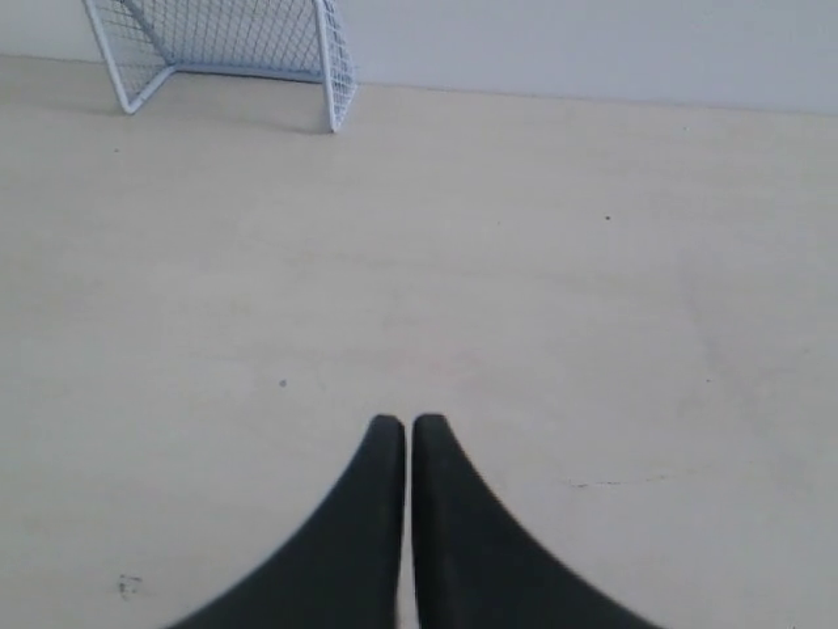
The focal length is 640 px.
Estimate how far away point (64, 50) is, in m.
0.668
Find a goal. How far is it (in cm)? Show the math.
Location: (290, 39)
Endpoints: (108, 65), (352, 65)
Size in pixels = 352 - 108 = 244 px
Actual size: about 21.1 cm
Depth = focal length * actual size / size in pixels = 640 * 21.1 / 244 = 55.3 cm
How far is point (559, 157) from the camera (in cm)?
54.0
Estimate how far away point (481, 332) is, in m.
0.410
